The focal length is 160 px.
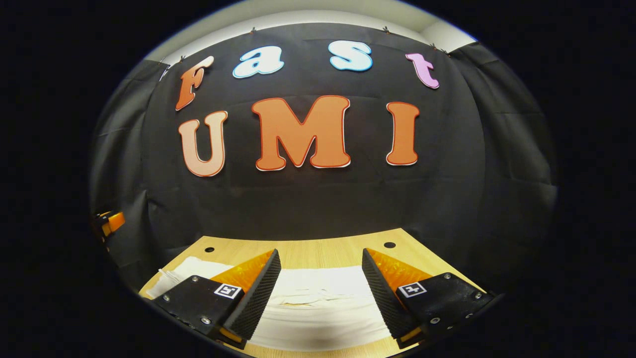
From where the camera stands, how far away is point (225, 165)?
0.64m

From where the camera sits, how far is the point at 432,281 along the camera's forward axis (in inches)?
2.39

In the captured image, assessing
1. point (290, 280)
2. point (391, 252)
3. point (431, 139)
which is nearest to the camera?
point (290, 280)

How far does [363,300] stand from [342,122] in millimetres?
762

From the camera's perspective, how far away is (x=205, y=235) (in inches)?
27.12

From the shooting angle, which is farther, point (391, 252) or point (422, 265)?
point (391, 252)

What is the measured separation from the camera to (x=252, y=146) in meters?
0.65

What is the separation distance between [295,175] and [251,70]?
2.240ft

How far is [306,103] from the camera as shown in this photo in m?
0.64

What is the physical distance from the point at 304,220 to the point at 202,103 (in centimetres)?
87.7

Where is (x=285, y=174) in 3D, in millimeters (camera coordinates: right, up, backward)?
(-143, 42, -674)

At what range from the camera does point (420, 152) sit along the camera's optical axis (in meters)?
0.72

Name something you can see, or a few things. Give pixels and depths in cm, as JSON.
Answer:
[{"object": "table", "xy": [318, 250], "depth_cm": 62.8}, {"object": "trousers", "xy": [318, 303], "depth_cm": 30.4}]

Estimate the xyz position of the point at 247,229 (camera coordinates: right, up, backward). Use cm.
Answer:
(-35.4, -26.1, -70.2)

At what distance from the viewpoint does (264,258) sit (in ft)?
0.43

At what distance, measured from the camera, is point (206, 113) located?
0.58 m

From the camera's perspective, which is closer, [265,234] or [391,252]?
[391,252]

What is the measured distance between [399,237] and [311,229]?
45.2 cm
